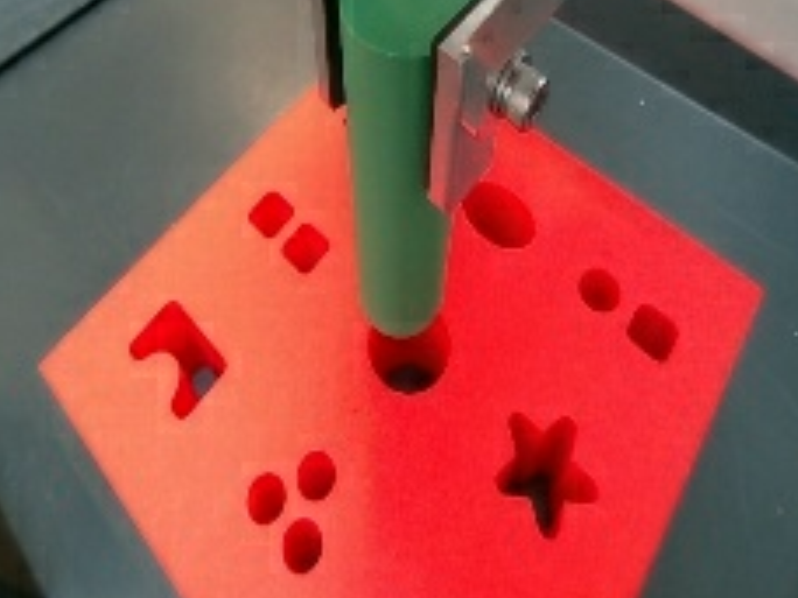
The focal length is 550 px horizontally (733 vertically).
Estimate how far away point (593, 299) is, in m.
0.256
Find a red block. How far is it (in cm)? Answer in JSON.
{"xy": [285, 543], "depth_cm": 20.3}
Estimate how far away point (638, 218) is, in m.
0.259
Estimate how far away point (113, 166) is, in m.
0.363
